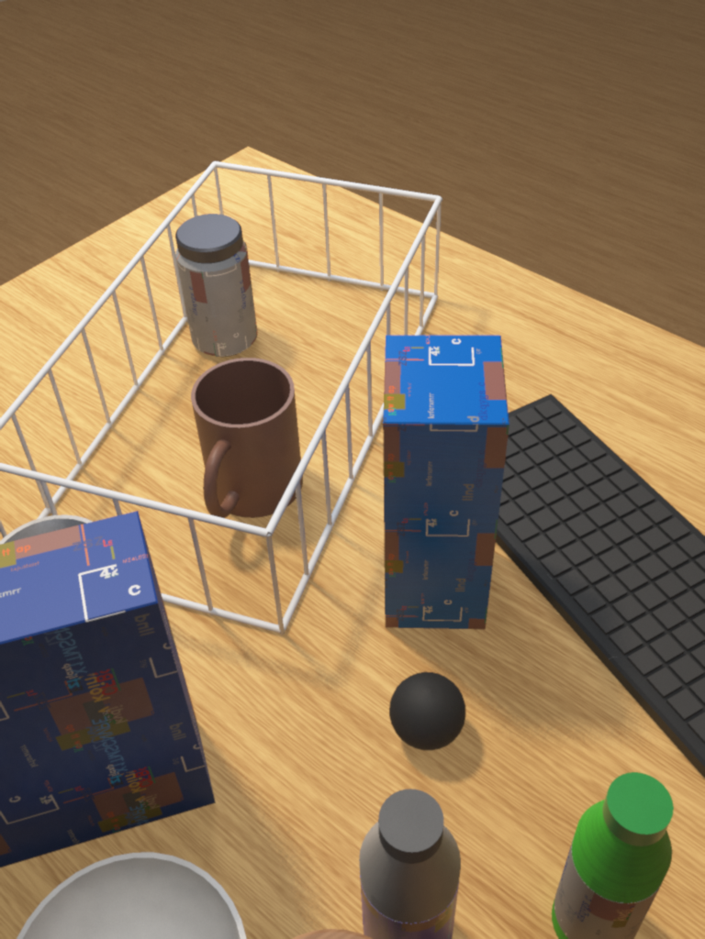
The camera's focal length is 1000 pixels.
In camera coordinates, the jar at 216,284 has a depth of 0.855 m.
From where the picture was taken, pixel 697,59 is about 3.145 m away.
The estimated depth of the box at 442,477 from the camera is 0.594 m.
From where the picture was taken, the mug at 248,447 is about 0.729 m away.
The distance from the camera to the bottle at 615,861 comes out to 0.473 m.
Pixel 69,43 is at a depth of 3.358 m.
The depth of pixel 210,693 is 0.678 m.
